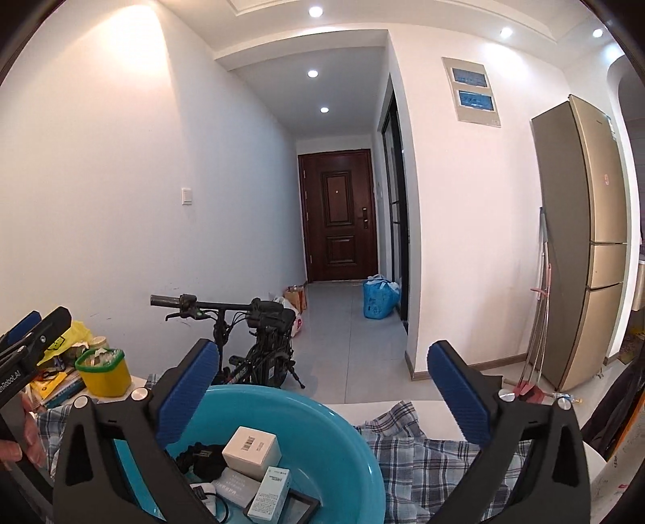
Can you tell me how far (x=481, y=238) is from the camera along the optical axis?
4.067ft

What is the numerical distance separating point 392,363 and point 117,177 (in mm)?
2015

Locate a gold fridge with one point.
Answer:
(585,242)

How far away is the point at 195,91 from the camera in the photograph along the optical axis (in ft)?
3.598

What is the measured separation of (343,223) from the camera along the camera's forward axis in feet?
13.124

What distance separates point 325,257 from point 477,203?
3.083 m

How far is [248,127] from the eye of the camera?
6.370 feet

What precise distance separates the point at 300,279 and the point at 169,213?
2.872 meters

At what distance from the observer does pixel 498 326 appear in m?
1.327

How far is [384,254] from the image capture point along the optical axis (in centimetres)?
341.5

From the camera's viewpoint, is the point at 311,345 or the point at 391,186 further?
the point at 391,186

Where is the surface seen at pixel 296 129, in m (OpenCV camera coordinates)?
(-0.379, -2.095, 3.299)

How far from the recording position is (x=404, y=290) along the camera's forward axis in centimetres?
241.9

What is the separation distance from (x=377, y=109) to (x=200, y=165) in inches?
84.11

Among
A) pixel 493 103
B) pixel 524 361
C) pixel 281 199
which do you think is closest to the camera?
pixel 493 103

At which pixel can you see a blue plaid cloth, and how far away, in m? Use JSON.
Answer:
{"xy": [423, 456], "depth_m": 0.246}

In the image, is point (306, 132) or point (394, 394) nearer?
point (394, 394)

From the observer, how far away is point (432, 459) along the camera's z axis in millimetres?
237

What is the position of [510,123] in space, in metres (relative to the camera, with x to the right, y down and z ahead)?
(1.219, -0.939, 1.029)
